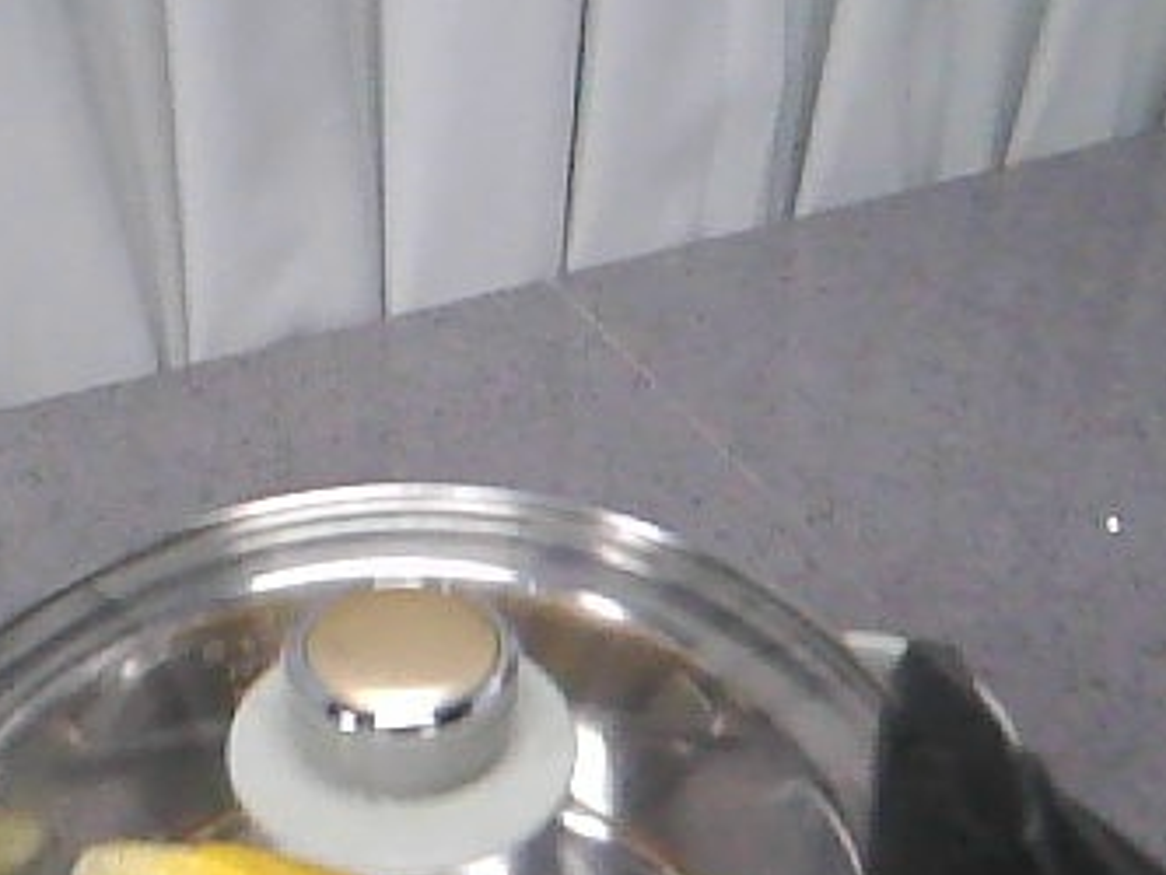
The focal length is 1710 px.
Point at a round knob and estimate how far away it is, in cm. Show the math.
Pixel: (397, 670)
Edges: (292, 693), (512, 693)
Apparent size = 512 - 292 = 220 px
True size ≈ 4.1 cm
Depth = focal length * true size / apparent size = 1710 * 4.1 / 220 = 31.9 cm
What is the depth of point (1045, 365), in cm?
75.7
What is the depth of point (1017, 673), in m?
0.598
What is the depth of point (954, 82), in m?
0.865
